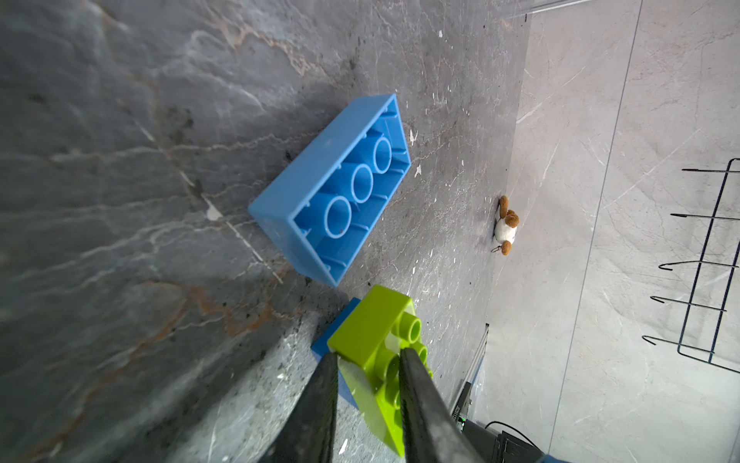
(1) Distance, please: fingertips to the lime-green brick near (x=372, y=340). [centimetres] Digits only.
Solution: 0.9
